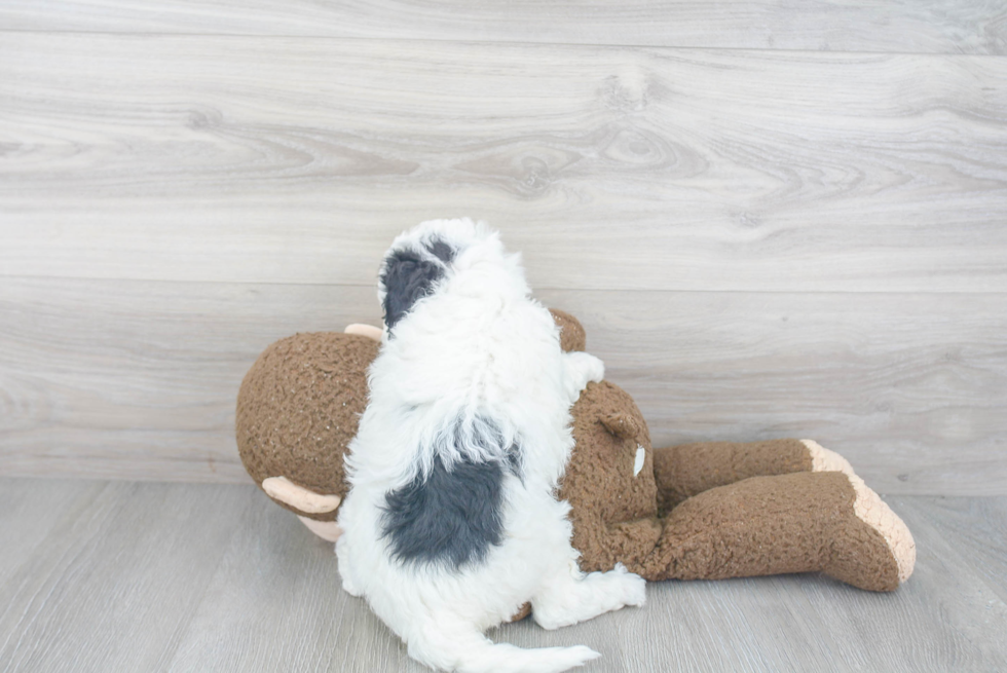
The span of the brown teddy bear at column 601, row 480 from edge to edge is 17.9 centimeters.
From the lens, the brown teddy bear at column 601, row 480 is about 67.0 centimeters away.
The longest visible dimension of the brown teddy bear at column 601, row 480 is 51.0 centimeters.
